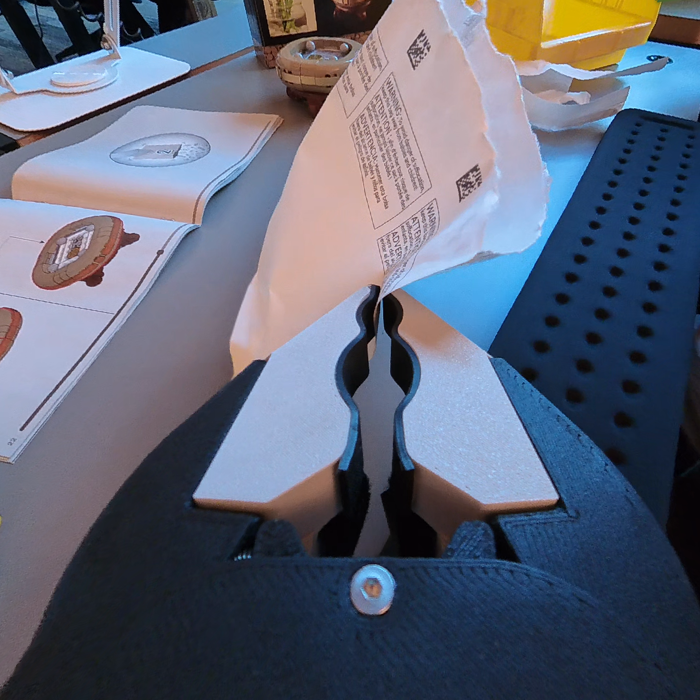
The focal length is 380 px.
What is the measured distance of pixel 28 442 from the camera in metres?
0.222

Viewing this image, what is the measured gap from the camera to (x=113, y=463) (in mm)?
212

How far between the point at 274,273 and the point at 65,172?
290 millimetres

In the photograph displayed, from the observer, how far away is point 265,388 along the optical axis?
91 mm

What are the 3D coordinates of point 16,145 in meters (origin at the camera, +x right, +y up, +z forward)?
(-0.343, 0.217, 0.421)

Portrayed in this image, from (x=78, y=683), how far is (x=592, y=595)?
63 mm

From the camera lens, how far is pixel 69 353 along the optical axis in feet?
0.830

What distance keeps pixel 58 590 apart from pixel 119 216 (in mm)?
326

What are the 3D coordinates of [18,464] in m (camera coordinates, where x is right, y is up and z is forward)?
(-0.164, -0.055, 0.216)

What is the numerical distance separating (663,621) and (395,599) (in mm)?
35

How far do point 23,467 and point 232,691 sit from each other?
0.739 feet

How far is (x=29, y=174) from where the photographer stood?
1.142 ft

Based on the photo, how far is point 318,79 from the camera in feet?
1.252

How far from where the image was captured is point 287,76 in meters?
0.390

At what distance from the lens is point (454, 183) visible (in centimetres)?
11.4

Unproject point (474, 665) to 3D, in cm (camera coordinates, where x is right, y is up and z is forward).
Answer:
(1.5, -3.6, 4.6)

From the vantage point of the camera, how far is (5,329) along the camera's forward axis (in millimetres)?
267
